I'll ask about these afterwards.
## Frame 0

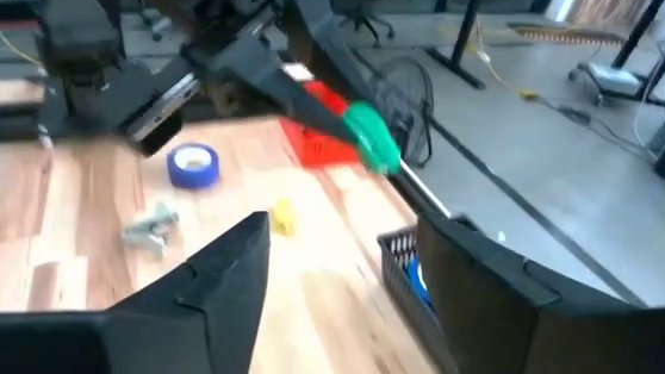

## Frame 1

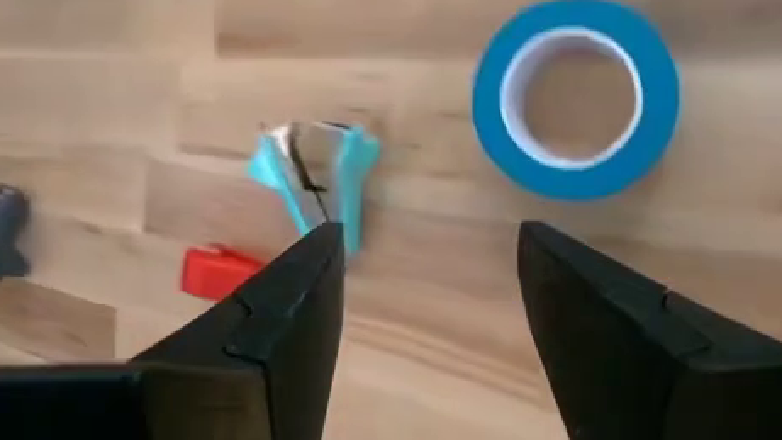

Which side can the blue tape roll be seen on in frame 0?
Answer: left
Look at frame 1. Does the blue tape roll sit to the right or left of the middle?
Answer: right
